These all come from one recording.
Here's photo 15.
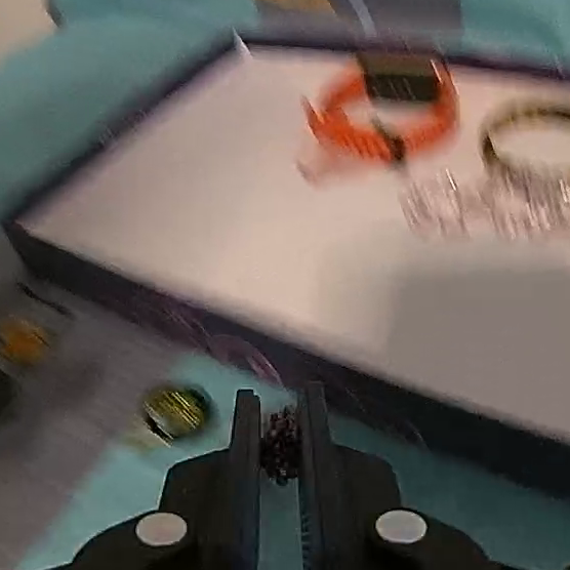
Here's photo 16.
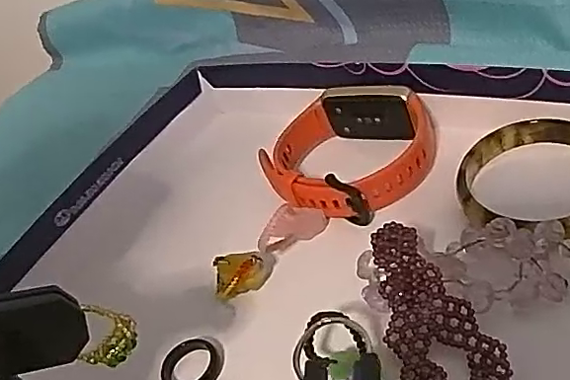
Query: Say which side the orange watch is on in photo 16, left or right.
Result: right
